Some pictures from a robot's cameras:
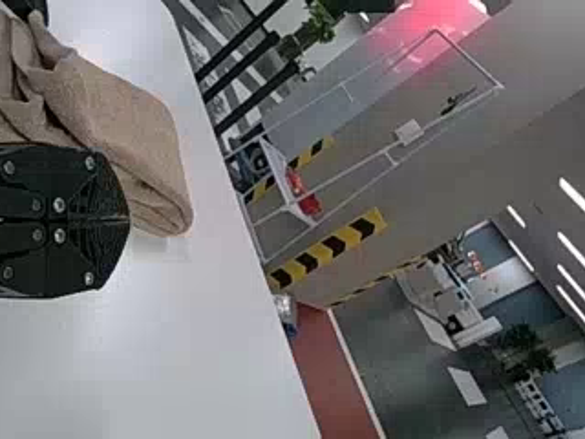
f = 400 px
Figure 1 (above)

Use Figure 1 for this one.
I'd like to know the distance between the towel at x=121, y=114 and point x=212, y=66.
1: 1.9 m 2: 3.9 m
1: 1.9 m
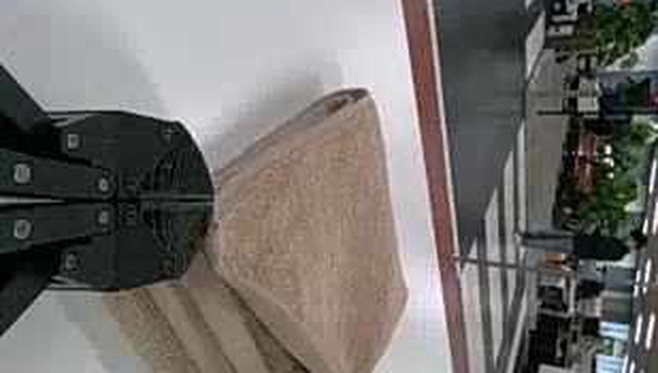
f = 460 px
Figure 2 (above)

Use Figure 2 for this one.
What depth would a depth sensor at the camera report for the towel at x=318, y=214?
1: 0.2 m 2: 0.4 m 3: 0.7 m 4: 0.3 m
4: 0.3 m
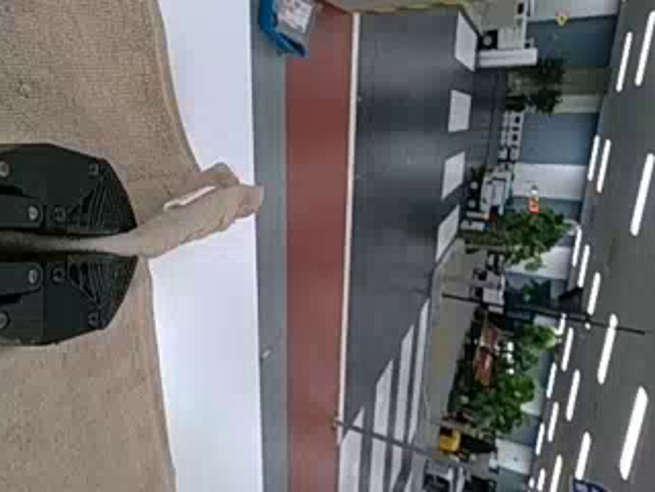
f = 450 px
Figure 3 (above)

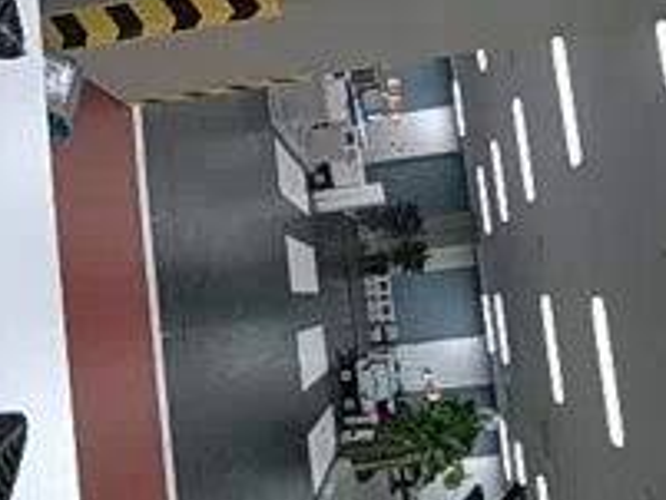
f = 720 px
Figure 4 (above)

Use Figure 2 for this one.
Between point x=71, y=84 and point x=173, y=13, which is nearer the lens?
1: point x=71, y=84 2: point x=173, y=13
1: point x=71, y=84
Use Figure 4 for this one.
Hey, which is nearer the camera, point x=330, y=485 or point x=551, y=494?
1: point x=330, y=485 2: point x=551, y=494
1: point x=330, y=485
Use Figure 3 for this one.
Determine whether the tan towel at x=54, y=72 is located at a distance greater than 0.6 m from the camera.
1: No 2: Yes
1: No
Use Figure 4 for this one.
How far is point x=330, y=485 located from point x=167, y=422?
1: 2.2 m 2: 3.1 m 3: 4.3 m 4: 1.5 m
3: 4.3 m
